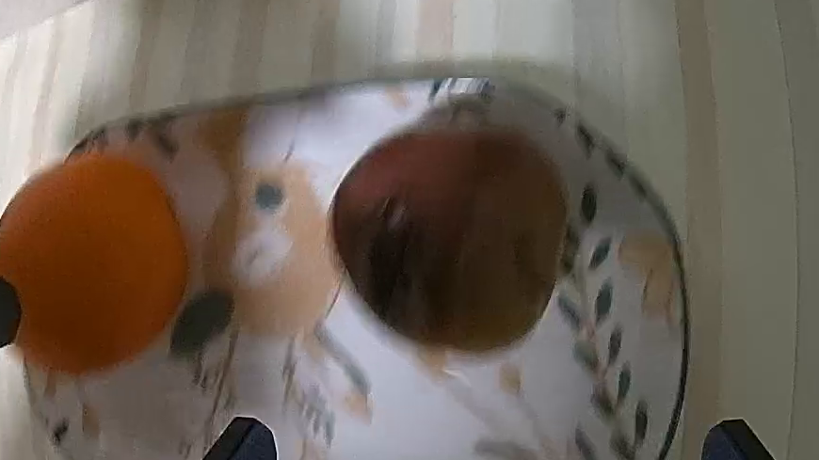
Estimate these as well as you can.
If this image were mirrored left-to-right, would the large orange seen at (x=91, y=262) then be to the left or right of the dark red apple?
Answer: right
Looking at this photo, which side of the large orange seen at (x=91, y=262) holds the dark red apple, right or left?
Answer: right
